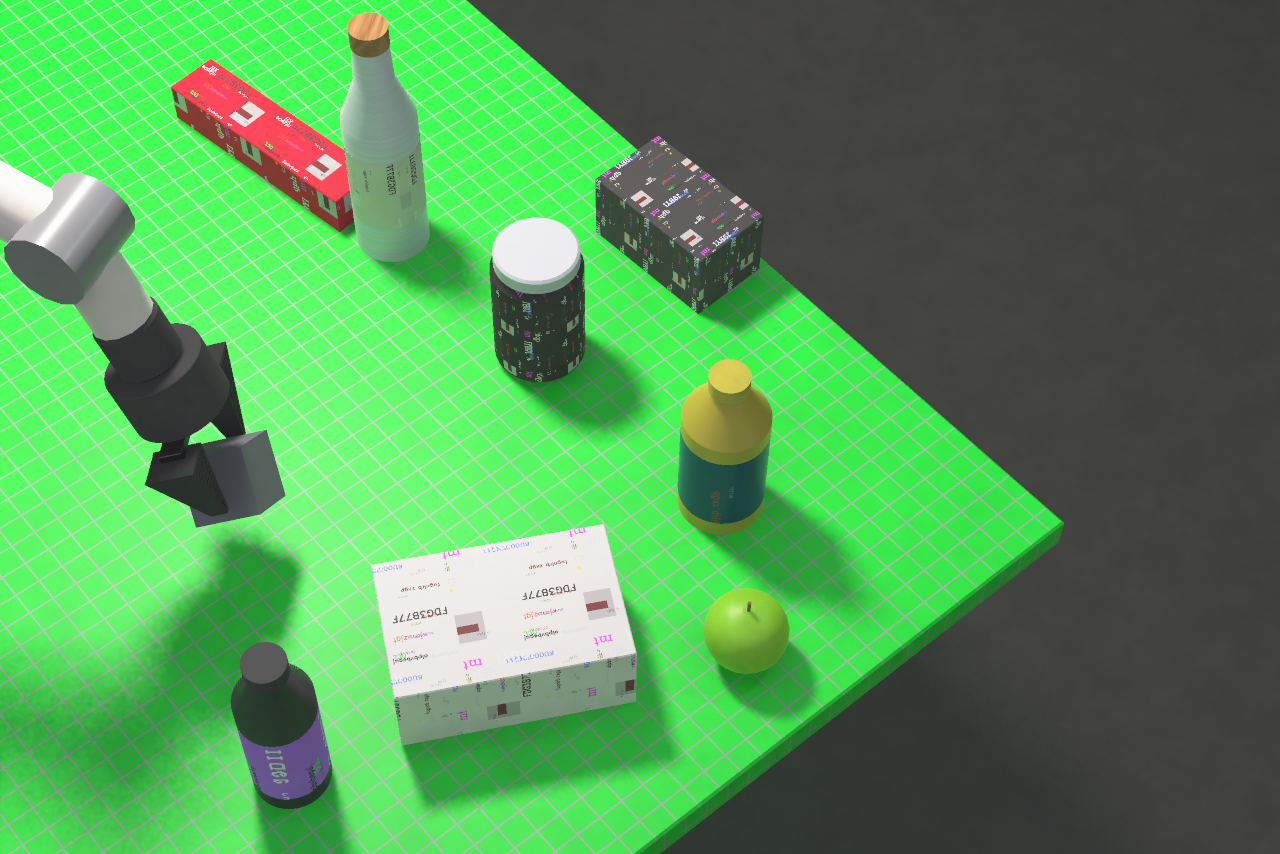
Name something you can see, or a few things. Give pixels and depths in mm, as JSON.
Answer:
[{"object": "bottle", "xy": [280, 728], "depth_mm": 1348}, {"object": "cube", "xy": [243, 476], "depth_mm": 1469}]

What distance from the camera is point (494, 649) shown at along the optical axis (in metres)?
1.43

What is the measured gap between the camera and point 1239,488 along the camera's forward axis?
234.6cm

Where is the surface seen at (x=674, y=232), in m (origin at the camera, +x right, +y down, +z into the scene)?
(0.027, -0.153, 1.659)

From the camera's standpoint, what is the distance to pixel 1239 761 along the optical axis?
7.046ft

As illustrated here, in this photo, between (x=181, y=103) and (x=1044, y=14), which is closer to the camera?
(x=181, y=103)

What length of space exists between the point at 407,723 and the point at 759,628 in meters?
0.25

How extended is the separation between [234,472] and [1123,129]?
5.085 ft

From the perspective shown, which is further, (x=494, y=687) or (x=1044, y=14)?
(x=1044, y=14)

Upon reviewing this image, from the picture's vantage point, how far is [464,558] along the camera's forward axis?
4.841 feet

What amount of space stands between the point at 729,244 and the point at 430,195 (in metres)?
0.27

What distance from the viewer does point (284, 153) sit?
5.712ft

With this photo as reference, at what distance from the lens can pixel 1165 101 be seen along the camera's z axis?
2.70m

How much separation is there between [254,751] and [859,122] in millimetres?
1521

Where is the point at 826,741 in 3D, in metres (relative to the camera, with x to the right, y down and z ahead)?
(0.190, 0.321, 2.155)

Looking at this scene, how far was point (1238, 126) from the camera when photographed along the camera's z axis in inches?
105.32

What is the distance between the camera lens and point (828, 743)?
2153 mm

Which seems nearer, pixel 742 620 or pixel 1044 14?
pixel 742 620
